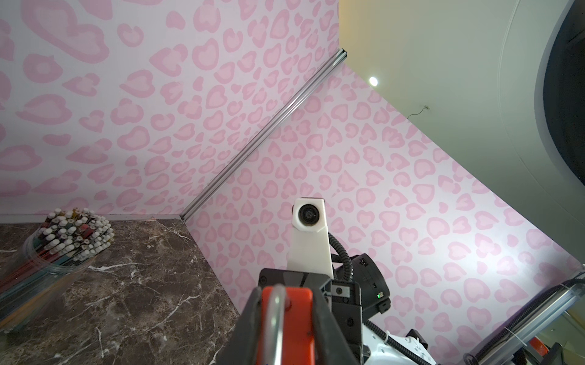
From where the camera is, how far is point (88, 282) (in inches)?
17.45

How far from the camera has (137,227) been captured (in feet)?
2.133

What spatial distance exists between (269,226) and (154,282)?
42.2 centimetres

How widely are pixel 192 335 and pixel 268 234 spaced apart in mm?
396

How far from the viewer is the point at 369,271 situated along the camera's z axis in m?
0.268

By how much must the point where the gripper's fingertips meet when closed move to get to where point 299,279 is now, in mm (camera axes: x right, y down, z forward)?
(14, 31, 90)

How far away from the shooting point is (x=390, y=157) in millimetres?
783

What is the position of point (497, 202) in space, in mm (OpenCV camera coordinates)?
(720, 63, 690)

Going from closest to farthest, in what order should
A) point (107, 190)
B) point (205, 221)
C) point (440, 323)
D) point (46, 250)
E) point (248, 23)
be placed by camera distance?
point (46, 250) < point (248, 23) < point (107, 190) < point (440, 323) < point (205, 221)

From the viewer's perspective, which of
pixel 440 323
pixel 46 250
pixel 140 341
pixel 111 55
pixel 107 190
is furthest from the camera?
pixel 440 323

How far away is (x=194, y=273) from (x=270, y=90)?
2.163 ft

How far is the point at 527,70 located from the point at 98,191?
7.690ft

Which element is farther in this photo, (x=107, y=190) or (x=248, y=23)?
(x=107, y=190)

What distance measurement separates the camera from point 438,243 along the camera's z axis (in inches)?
28.05

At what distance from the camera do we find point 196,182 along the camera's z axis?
823mm

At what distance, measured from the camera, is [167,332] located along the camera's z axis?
0.504 meters

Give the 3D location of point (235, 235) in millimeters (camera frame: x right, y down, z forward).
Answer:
(-213, 213, 880)

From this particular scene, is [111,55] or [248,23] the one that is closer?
[111,55]

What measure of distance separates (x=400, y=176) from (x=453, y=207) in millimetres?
195

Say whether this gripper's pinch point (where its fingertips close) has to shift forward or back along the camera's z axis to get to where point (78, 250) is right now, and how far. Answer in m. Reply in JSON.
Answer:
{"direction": "forward", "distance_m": 0.202}

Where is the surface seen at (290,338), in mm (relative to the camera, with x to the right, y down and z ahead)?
(2, 55, 77)

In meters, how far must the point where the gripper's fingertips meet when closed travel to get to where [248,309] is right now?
0.021

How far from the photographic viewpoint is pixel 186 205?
892 mm

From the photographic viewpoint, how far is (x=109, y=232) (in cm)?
34.9

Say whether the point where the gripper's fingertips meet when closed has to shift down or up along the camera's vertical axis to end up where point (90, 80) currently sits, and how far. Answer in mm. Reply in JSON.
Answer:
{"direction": "up", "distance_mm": 226}

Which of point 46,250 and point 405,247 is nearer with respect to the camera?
point 46,250

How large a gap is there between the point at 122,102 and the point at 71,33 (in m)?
0.133
